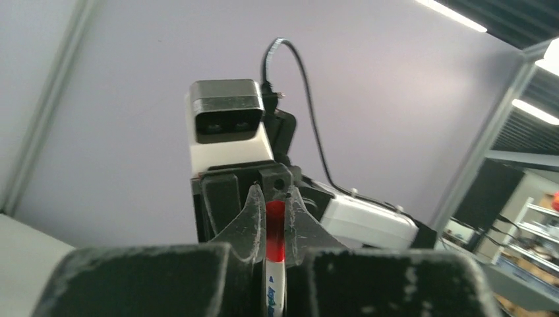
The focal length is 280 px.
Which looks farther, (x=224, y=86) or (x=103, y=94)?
(x=103, y=94)

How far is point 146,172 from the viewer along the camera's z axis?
29.38 inches

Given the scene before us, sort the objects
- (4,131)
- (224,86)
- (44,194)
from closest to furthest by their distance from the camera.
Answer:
(224,86)
(4,131)
(44,194)

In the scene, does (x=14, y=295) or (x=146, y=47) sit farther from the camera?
(x=146, y=47)

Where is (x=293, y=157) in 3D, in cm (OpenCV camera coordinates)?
(3.3, -0.6, 72.8)

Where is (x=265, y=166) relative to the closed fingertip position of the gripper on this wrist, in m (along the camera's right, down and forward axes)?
(-0.008, -0.013, 0.029)

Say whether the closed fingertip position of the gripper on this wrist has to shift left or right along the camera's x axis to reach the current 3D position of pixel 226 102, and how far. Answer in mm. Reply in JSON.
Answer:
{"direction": "left", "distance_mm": 31}

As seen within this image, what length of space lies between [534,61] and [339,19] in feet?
1.56

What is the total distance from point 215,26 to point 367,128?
0.46 meters

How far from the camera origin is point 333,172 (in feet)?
2.39

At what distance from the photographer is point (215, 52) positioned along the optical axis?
70.7cm

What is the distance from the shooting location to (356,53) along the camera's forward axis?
0.69m

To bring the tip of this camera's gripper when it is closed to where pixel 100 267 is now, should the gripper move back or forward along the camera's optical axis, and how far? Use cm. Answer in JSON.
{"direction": "back", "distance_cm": 11.7}

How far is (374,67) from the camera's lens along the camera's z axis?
697mm

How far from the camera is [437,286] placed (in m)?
0.03

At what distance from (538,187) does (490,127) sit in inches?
17.59

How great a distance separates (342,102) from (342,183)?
0.21 m

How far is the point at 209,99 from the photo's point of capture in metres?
0.17

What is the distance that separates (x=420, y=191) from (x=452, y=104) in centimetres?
23.3

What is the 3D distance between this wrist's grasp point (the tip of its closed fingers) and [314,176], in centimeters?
58.9

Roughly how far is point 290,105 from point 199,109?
0.56 metres

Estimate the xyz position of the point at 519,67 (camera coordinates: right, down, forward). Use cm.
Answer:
(58.2, -22.4, 68.5)

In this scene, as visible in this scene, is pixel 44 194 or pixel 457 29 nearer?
pixel 457 29

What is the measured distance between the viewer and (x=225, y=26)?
699 millimetres

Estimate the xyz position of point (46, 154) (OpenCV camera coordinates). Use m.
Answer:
(-0.627, -0.013, 0.749)

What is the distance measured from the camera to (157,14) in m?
0.70

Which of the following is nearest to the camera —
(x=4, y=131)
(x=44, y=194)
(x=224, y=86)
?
(x=224, y=86)
